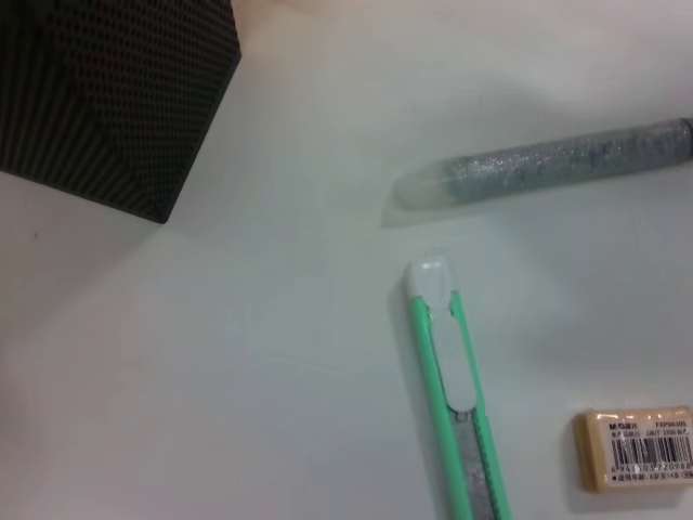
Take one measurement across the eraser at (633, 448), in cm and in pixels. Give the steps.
Physical size ≈ 2.2 cm
Opposite edges: (632, 409), (635, 488)
Apparent size = √((635 − 632)² + (488 − 409)²) = 79 px
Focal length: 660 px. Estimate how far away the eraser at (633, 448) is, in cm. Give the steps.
Distance from the camera = focal length × physical size / apparent size = 660 × 2.2 / 79 = 18.4 cm
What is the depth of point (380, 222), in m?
0.219
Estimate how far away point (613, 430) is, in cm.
19.1
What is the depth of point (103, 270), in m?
0.212
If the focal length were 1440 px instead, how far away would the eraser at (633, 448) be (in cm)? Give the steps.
Distance from the camera = focal length × physical size / apparent size = 1440 × 2.2 / 79 = 40.1 cm
